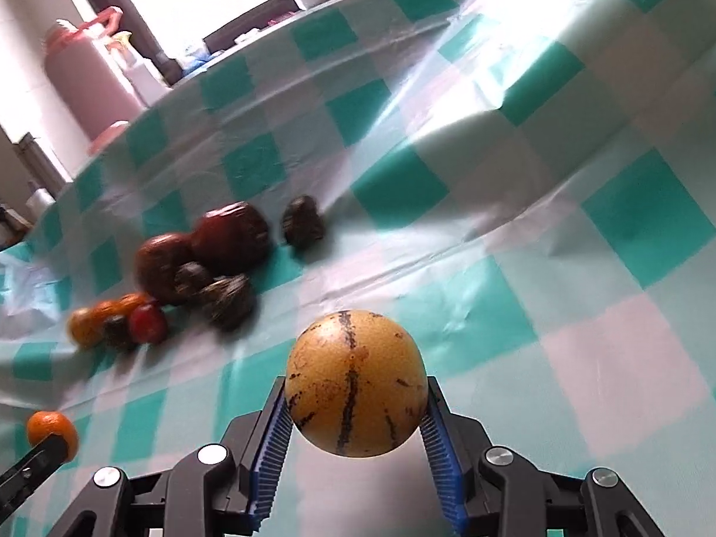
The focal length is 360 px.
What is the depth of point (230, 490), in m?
0.068
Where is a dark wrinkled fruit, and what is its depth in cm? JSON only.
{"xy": [230, 241], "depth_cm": 25.5}
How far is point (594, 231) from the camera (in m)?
0.147
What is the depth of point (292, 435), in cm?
15.8
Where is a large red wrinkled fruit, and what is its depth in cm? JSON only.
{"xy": [158, 259], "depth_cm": 26.6}
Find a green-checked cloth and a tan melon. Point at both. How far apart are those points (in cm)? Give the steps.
Green-checked cloth: pixel (559, 159), depth ≈ 15.8 cm
Tan melon: pixel (357, 379), depth ≈ 9.3 cm
Difference in the image plane ≈ 14.3 cm
Depth difference = 15.8 - 9.3 = 6.5 cm
Total distance = sqrt(difference in the image plane^2 + depth difference^2) = sqrt(14.3^2 + 6.5^2) = 15.7 cm
